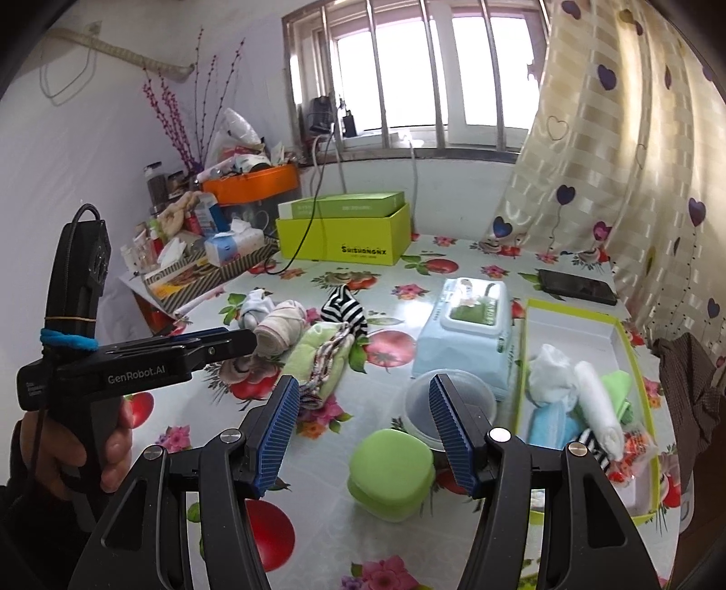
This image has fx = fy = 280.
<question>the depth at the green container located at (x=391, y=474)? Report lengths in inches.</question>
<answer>5.7 in</answer>
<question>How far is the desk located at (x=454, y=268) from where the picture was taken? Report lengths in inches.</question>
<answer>19.9 in</answer>
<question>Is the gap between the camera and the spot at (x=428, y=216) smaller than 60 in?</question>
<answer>yep</answer>
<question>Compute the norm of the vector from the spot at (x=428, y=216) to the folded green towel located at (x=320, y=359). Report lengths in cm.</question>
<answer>50.3 cm</answer>
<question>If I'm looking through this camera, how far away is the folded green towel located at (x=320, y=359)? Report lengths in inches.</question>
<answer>10.7 in</answer>
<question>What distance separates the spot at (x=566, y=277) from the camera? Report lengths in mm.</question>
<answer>422 mm</answer>
